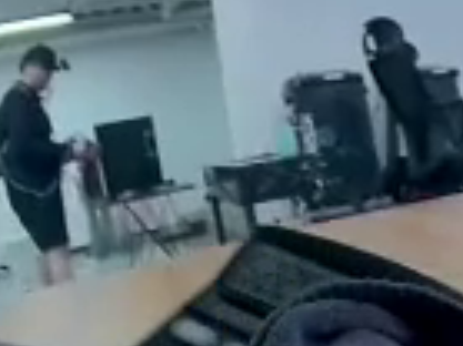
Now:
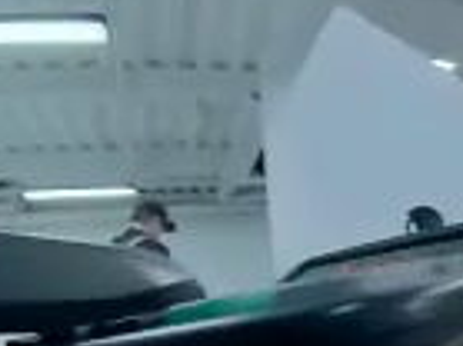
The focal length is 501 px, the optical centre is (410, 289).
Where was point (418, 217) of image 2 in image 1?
[375, 30]
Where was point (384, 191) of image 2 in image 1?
[341, 6]
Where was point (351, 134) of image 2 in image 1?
out of view
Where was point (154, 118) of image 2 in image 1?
out of view
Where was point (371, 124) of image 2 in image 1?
out of view
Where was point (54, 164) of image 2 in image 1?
out of view
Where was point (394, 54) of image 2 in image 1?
out of view
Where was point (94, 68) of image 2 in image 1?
out of view
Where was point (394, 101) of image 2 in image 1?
out of view
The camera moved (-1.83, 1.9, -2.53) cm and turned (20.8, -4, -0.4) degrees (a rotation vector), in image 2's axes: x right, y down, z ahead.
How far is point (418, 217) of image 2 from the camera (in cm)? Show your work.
In image 1: (375, 30)
Lens distortion: too large to triangulate
Depth by eye ≈ 239.2 cm
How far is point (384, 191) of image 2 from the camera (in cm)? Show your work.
In image 1: (341, 6)
Lens distortion: too large to triangulate
Depth by eye ≈ 381.5 cm
